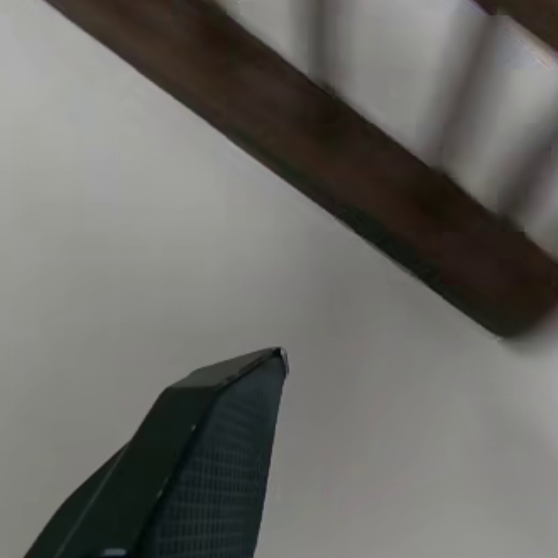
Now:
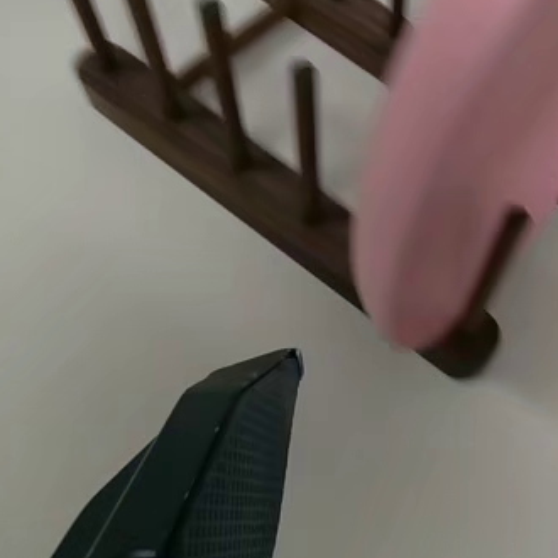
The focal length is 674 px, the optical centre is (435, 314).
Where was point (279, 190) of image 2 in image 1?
[275, 91]
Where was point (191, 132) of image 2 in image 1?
[151, 9]
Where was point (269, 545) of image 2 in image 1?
on the gripper
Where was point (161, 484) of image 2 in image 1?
on the gripper
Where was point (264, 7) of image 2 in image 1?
out of view
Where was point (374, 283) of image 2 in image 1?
moved
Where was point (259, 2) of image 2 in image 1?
out of view
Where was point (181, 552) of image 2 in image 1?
on the gripper
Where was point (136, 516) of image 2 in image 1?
on the gripper
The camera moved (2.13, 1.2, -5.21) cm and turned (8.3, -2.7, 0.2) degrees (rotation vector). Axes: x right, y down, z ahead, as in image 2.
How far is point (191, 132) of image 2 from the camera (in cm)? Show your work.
Match in image 1: (151, 9)
Lens distortion: small
Corrected for the turn = (151, 9) rotated by (-8.3, 2.7, -0.2) degrees = (200, 125)
Parallax in x = 200 - 191 = 9 px, too small to triangulate
Estimated depth ≈ 25.4 cm
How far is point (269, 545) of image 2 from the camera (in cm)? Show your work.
Match in image 1: it moves with the camera, so can't triangulate
Estimated depth ≈ 8.9 cm
